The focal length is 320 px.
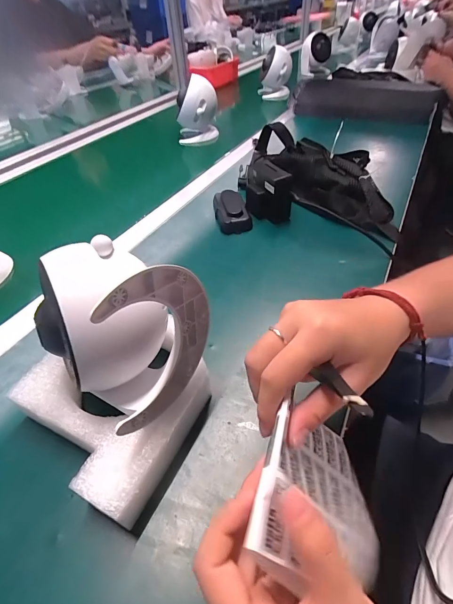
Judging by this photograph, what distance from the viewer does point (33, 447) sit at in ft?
0.907

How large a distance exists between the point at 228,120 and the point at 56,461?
1215 mm

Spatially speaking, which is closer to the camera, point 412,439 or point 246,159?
point 412,439

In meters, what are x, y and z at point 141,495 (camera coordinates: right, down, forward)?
(-0.058, 0.131, 0.220)

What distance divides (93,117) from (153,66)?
0.363 meters

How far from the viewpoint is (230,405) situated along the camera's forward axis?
297 millimetres

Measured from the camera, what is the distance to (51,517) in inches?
9.77

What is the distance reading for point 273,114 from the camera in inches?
45.39

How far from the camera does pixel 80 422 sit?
0.252 m

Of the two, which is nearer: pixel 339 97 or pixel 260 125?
pixel 339 97

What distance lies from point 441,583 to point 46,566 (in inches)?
12.07

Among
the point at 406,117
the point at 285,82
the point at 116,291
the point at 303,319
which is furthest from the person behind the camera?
the point at 285,82

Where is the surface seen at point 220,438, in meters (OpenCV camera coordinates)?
(-0.005, 0.116, 0.277)

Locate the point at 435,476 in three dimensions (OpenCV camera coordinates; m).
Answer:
(0.273, 0.227, 0.424)

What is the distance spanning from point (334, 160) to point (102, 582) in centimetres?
58.0

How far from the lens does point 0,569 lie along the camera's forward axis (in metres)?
0.226

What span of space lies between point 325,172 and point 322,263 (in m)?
0.165

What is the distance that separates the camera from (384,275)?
43.9cm

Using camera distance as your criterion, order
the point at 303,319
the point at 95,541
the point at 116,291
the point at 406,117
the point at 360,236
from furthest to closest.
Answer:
the point at 406,117, the point at 360,236, the point at 95,541, the point at 303,319, the point at 116,291

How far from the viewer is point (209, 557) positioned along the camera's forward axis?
0.157m

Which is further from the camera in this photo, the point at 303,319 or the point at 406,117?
the point at 406,117

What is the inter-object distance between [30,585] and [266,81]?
4.362 ft

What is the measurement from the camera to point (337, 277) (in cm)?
45.6
